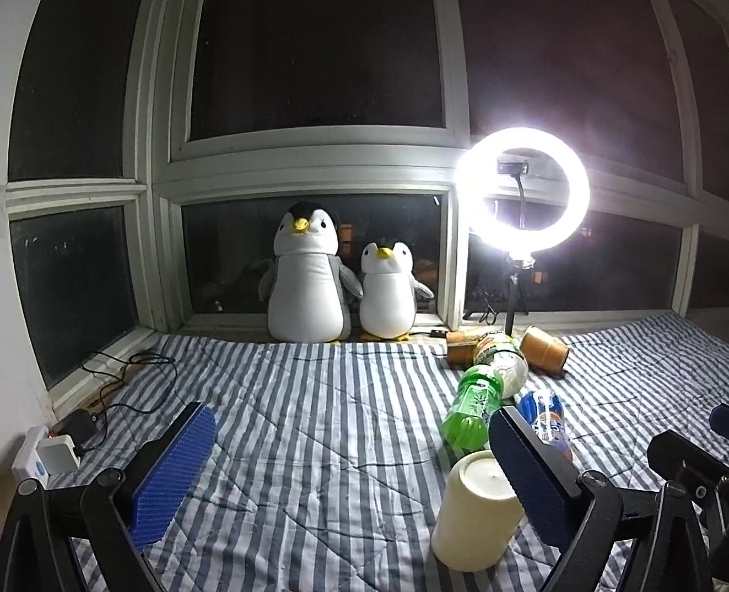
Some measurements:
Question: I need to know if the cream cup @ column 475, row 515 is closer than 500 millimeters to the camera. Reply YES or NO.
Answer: YES

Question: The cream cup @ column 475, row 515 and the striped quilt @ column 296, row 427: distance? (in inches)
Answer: Looks like 11.4 inches.

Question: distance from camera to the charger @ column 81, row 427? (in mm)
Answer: Approximately 334 millimeters.

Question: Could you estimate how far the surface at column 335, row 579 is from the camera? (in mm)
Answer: Close to 215 millimeters.

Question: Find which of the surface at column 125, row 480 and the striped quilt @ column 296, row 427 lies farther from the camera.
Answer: The striped quilt @ column 296, row 427, it's more distant.

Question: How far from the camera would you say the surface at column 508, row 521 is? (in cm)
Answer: Maybe 20.0 centimeters.

